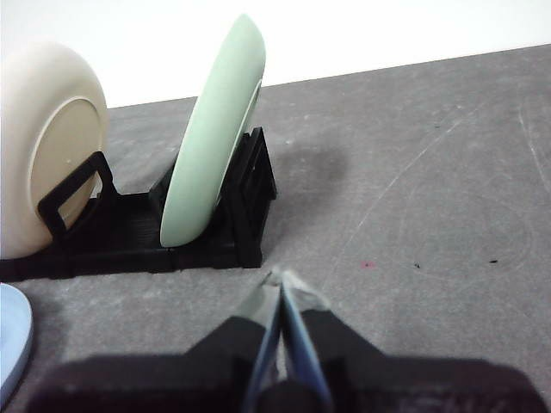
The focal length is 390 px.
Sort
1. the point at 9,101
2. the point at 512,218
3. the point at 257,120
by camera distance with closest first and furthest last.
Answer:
1. the point at 9,101
2. the point at 512,218
3. the point at 257,120

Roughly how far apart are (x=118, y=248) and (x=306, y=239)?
0.185 m

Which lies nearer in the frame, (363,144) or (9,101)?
(9,101)

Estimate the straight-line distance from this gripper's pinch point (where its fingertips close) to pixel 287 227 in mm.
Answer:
233

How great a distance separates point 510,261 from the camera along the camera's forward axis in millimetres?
281

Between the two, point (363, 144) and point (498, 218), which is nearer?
point (498, 218)

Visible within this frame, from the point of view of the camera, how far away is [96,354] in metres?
0.281

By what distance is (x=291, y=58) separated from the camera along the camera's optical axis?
72.7cm

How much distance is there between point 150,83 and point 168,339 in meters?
0.641

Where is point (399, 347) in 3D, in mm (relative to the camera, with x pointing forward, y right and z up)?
(241, 73, -88)

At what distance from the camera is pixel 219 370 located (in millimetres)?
55

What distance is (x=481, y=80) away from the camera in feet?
1.891

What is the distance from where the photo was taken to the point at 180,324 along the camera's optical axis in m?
0.290

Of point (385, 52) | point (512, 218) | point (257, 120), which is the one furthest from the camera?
point (385, 52)

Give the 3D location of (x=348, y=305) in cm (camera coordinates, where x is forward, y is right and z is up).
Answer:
(27.6, 4.7, -7.1)

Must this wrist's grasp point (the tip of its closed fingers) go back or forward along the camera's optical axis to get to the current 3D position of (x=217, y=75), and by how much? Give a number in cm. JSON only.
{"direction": "forward", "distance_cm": 10.7}

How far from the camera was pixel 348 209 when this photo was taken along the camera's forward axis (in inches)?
14.64

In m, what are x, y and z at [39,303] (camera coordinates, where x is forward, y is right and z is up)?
(0.340, -0.212, -0.086)

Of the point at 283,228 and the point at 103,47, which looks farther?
the point at 103,47

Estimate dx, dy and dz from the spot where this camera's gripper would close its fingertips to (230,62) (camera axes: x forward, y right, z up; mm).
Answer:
(114, -33, 117)

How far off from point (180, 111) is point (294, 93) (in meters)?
0.217

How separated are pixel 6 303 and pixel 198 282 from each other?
0.156 meters

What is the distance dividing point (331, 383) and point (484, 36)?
760mm

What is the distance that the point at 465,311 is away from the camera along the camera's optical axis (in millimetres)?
253

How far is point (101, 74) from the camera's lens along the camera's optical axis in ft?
2.595

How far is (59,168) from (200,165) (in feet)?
0.590

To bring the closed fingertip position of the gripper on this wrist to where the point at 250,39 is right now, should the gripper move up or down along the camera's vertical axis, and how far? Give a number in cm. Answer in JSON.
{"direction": "up", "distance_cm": 14.1}
